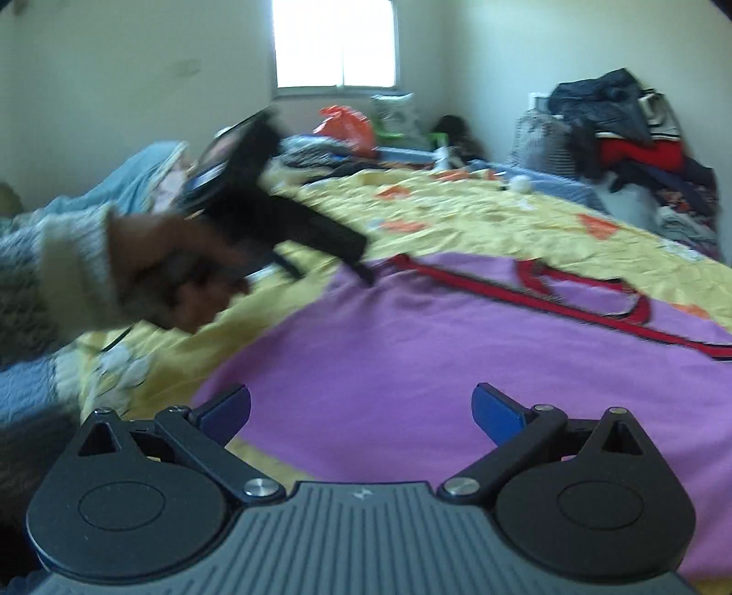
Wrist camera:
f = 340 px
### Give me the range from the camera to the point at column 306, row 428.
About 18.9 centimeters from the camera.

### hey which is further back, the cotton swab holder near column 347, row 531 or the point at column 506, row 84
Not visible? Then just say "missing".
missing

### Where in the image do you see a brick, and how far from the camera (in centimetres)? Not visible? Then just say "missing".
missing

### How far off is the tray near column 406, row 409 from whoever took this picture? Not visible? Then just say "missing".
missing

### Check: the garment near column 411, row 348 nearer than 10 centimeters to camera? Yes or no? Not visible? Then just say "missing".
no

